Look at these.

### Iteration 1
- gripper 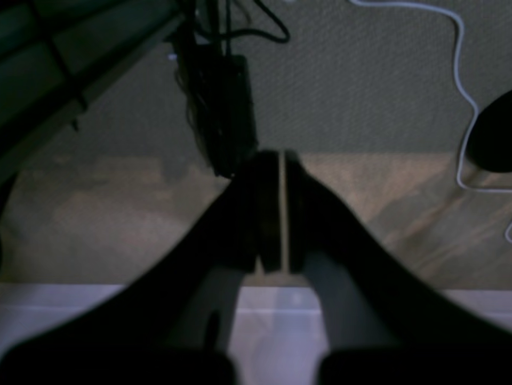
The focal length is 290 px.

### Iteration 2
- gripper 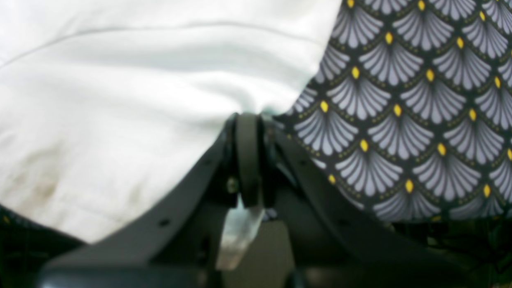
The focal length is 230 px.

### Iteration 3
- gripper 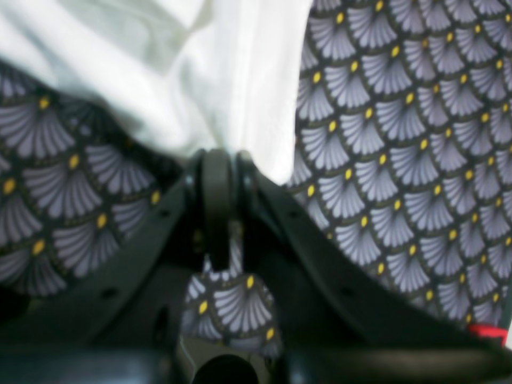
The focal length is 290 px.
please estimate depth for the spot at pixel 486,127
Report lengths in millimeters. 209 mm
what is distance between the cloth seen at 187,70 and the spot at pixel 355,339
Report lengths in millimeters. 115 mm
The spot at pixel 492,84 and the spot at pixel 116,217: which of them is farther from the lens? the spot at pixel 492,84
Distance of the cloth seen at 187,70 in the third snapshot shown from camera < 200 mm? yes
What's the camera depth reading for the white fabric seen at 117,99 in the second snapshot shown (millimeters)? 117 mm
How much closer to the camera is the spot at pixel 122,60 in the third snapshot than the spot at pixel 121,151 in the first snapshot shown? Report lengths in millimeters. 637 mm
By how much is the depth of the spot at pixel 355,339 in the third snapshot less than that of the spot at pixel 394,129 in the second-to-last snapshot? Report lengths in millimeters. 67 mm
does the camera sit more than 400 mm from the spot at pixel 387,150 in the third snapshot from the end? yes
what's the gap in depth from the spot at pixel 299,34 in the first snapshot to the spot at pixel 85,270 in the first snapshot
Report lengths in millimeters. 554 mm
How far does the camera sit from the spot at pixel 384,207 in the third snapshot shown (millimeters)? 182 mm
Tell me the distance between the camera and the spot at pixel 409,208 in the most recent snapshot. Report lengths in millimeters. 187 mm
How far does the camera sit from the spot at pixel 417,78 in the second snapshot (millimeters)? 120 mm
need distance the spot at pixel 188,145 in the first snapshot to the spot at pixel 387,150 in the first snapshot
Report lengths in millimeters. 481 mm
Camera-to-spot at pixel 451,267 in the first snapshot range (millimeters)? 943 mm
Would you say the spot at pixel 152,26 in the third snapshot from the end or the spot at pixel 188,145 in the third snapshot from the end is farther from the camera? the spot at pixel 188,145 in the third snapshot from the end
